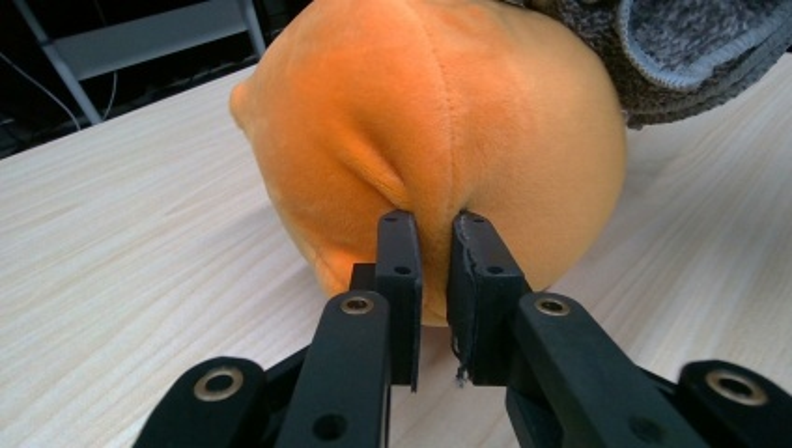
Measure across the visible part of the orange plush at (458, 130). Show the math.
Actual span ≈ 11.7 cm
Edges: (279, 212), (602, 66)
Apparent span = √((602 − 279)² + (212 − 66)²) = 354 px
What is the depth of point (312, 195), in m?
0.11
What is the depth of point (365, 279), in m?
0.09
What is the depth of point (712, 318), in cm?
15.3
